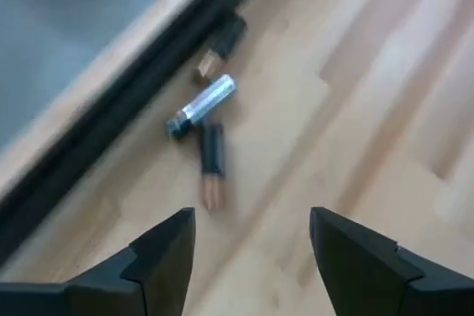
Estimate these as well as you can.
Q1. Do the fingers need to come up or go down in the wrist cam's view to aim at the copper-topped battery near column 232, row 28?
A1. Up.

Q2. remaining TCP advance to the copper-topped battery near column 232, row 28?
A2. 11.0 cm.

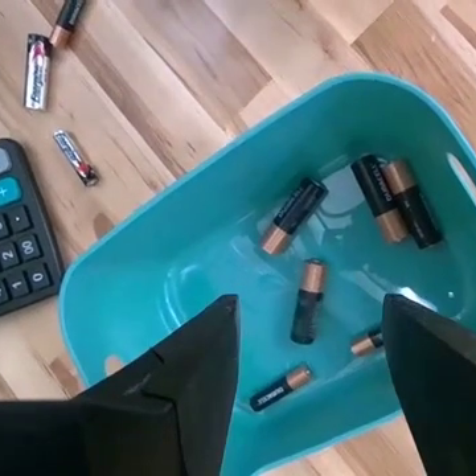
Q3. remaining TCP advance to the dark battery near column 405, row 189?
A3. 12.4 cm.

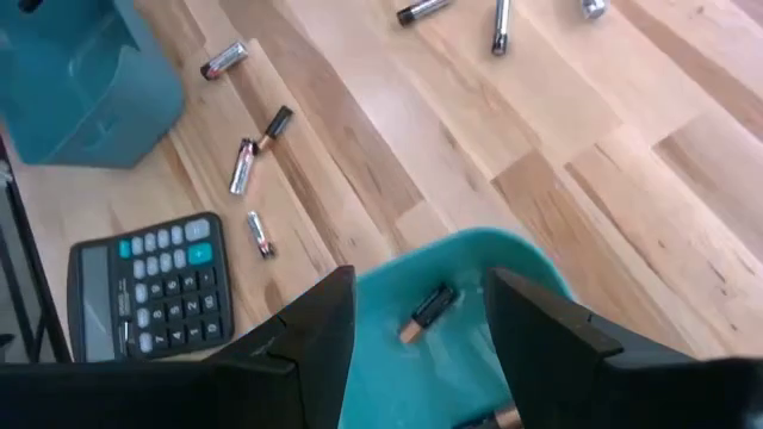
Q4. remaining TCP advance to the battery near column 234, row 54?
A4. 30.3 cm.

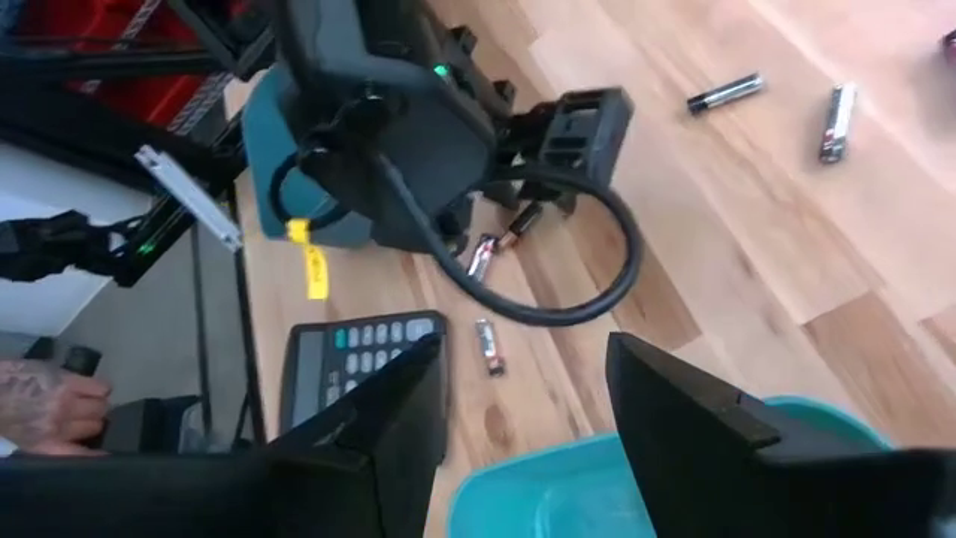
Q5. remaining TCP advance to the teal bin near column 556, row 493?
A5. 14.1 cm.

